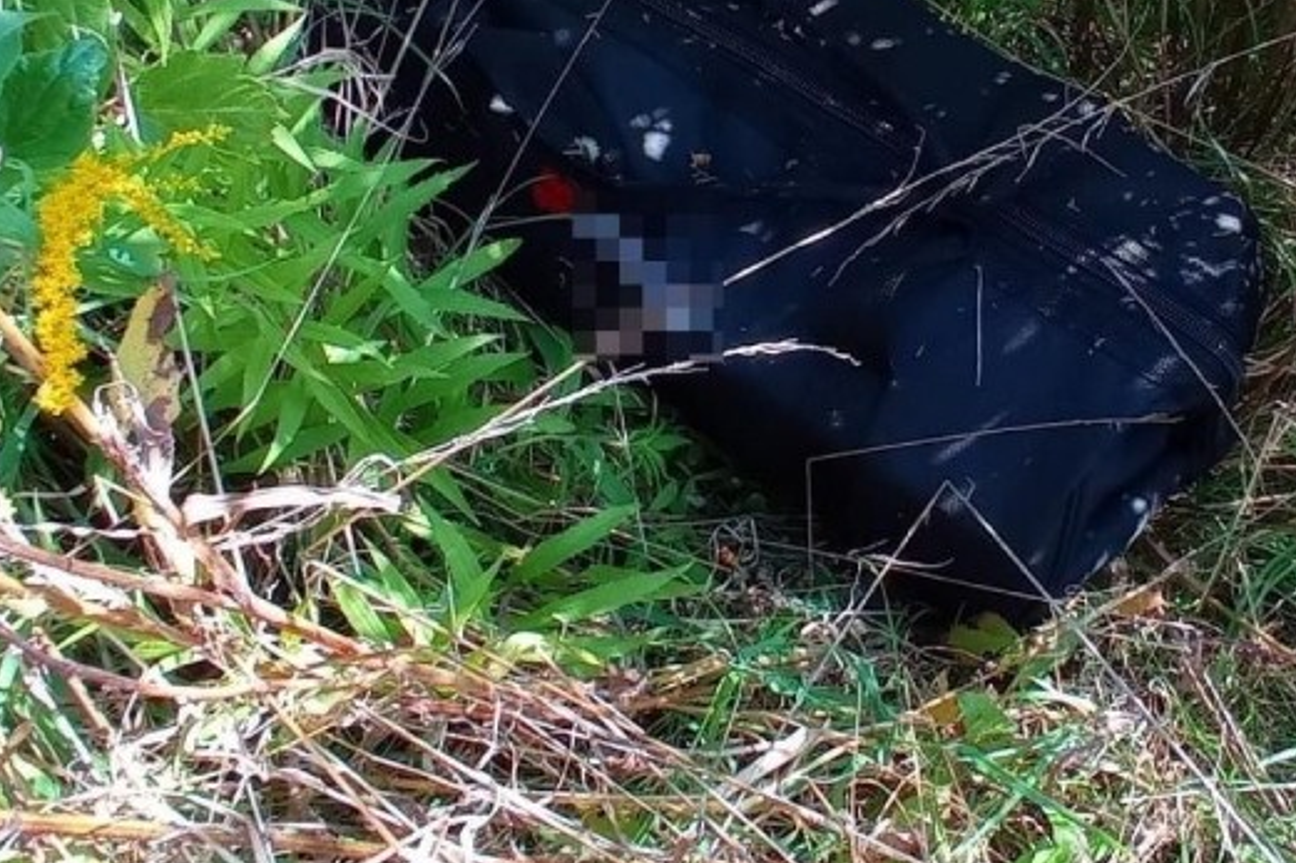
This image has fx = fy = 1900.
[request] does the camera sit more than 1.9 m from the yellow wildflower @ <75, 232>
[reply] no
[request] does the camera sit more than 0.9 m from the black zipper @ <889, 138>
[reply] yes
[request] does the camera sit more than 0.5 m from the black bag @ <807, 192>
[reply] yes
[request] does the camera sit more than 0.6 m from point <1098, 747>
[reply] yes
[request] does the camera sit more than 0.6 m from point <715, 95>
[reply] yes
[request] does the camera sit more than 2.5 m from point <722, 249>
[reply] no
